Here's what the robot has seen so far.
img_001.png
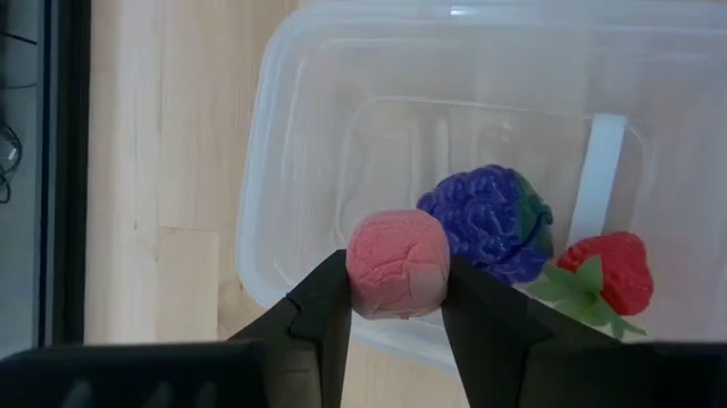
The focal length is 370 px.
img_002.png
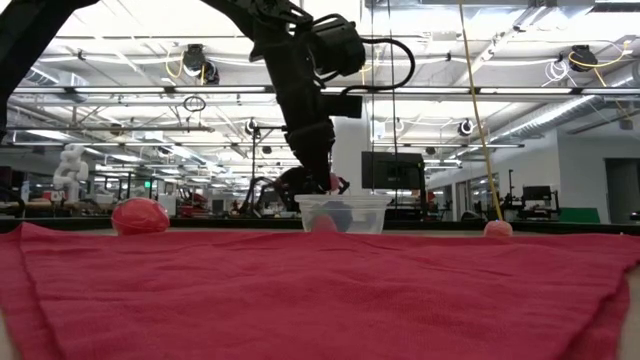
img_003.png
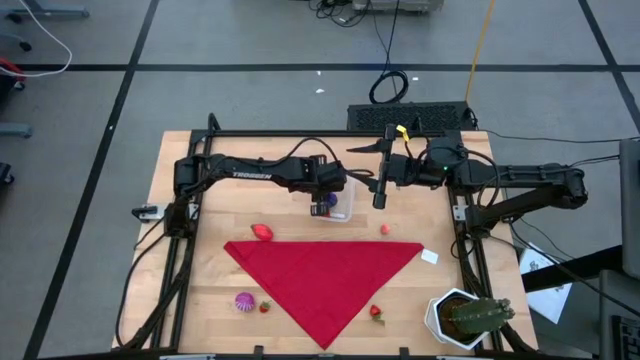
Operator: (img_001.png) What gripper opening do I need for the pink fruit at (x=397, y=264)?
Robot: ~0.025 m
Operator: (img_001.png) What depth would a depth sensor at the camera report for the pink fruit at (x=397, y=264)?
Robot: ~0.087 m
